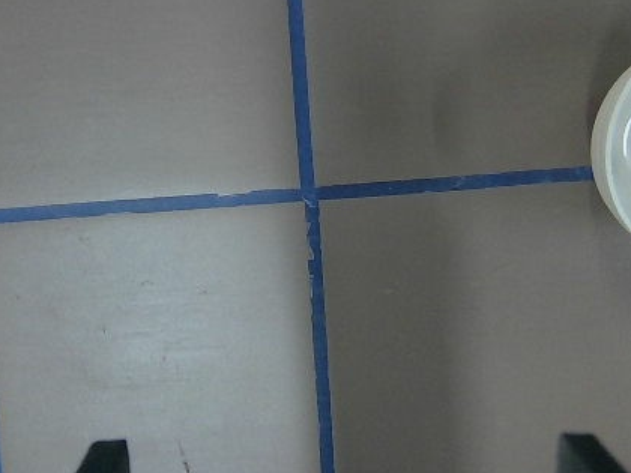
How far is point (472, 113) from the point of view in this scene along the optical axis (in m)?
0.474

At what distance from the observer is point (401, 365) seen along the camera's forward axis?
1.662 ft

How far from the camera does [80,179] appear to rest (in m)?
0.466

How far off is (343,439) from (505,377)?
125mm

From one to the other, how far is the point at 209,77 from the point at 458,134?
174mm

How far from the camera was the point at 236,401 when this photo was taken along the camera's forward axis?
0.504m

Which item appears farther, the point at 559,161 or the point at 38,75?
the point at 559,161

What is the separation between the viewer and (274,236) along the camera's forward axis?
18.99 inches

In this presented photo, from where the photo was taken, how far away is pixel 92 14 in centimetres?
44.5

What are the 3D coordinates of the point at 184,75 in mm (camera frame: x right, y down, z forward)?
(-88, -108, 457)

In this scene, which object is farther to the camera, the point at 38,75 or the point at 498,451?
the point at 498,451

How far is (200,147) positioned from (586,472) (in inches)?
14.59

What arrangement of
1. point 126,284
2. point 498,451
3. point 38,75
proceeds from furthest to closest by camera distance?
point 498,451, point 126,284, point 38,75

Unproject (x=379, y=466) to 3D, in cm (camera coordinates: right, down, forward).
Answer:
(4.6, 16.8, 52.1)

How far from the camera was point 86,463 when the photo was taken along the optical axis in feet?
0.443

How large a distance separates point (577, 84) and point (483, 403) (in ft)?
0.770

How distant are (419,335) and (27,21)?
0.343 meters

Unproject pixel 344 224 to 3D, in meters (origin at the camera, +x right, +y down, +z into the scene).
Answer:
(0.020, -0.008, 0.484)

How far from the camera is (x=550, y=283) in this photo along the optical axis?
1.646 ft

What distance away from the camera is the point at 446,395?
0.513 metres

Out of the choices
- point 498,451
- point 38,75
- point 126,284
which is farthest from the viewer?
point 498,451

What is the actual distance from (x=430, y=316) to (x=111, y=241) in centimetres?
22.9
